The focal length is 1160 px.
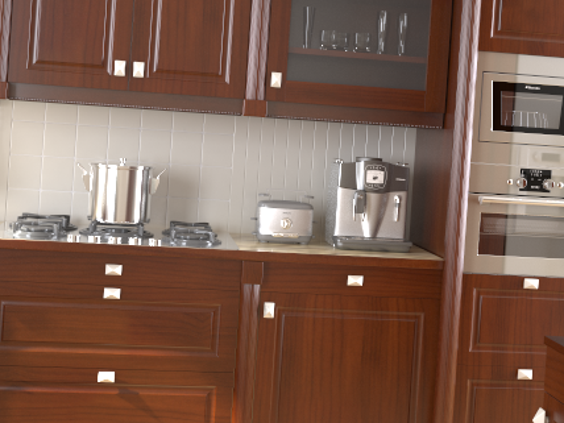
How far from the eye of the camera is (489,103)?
3942 millimetres

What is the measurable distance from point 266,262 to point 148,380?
1.77ft

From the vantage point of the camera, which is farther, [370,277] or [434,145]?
[434,145]

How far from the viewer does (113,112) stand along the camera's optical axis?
4.37m

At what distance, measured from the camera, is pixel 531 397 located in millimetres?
4031

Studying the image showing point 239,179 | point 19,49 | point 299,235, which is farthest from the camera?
point 239,179

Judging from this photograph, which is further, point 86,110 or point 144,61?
point 86,110

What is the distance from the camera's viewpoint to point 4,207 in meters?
4.36

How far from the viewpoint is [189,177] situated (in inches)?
174

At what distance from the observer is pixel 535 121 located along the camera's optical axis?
3967 millimetres

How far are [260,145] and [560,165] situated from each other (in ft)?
3.76

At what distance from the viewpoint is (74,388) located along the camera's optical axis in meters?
3.86

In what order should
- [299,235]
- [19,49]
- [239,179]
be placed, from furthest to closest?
[239,179]
[299,235]
[19,49]

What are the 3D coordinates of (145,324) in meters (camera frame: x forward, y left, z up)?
(3.86, 0.44, -0.37)

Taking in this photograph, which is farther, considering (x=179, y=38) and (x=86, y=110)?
(x=86, y=110)

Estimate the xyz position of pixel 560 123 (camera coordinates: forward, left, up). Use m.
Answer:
(3.98, -0.97, 0.31)

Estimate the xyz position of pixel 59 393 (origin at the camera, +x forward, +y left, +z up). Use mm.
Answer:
(3851, 711, -582)

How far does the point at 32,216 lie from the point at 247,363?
0.94 metres

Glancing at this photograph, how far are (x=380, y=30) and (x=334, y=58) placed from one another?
19 centimetres

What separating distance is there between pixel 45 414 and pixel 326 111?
4.45ft

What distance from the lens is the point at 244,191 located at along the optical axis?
4446 millimetres

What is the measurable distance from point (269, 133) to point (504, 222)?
0.99 metres

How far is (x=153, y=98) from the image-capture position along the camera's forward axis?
3942 millimetres
